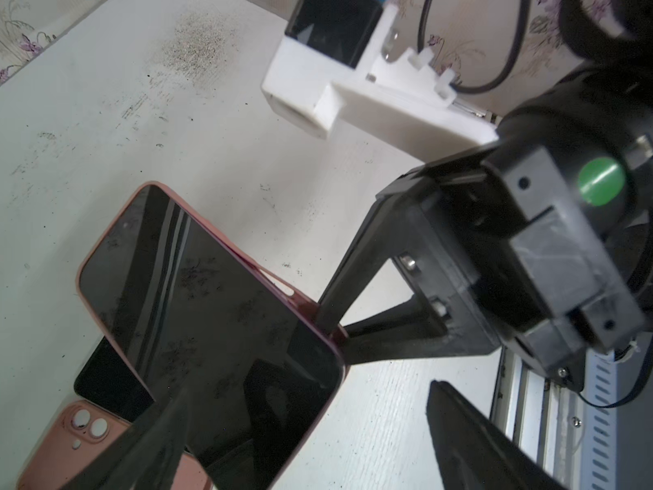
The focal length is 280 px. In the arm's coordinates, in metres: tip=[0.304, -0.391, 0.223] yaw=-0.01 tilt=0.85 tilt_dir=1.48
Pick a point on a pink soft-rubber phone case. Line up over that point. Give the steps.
Pink soft-rubber phone case: pixel (58, 462)
Where the gripper would land: (304, 392)
Offset right in the image: about -0.202 m
Offset up in the image: about -0.064 m
Image right, in the arm's axes = (cos(yaw), sin(yaw)) = (cos(-0.01), sin(-0.01)) = (1.000, -0.010)
Image up, in the arm's axes = (-sin(yaw), cos(yaw)) = (0.010, 1.000)
Move = offset right * image right + offset up * image up = -0.202 * (1.000, -0.010) + (-0.064) * (0.010, 1.000) = (-0.203, -0.062) m
New position = tip + move = (0.304, -0.391) + (-0.203, -0.062) = (0.101, -0.453) m
Distance to move = sqrt((-0.203)^2 + (-0.062)^2) = 0.212 m
Lined up before moving (within 0.02 m)? 0.212 >= 0.02, so no
